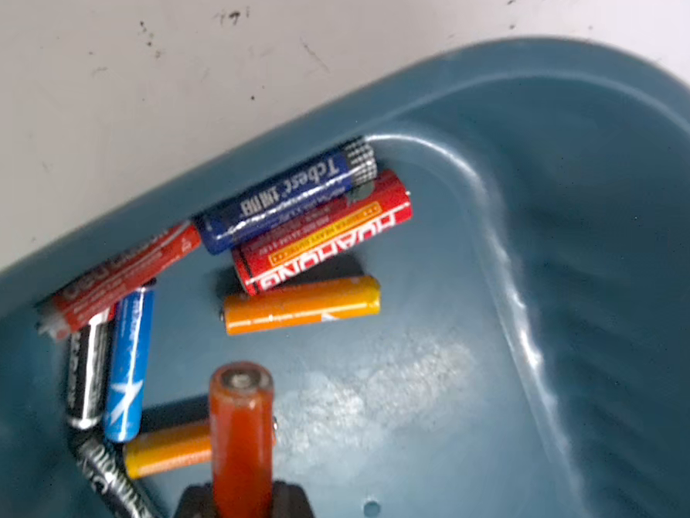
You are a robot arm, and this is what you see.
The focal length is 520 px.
The estimated depth of the point at (210, 250) from the camera is 5.1 in.
In camera coordinates, the orange battery at pixel (243, 441) has a depth of 3.2 in.
When the box wall at pixel (643, 240) and the point at (595, 308) are compared by distance to the camera, the closer is the box wall at pixel (643, 240).
The point at (430, 73) appears at a camera distance of 3.1 in.
Measured in 3D, the distance from the orange battery at pixel (243, 441) to the box wall at pixel (643, 240) is 3.8 in.
The scene depth at the point at (44, 347) is 5.2 in.
The point at (486, 394) is at a depth of 7.0 in.
The camera is separated from the point at (457, 410) by 6.9 in.
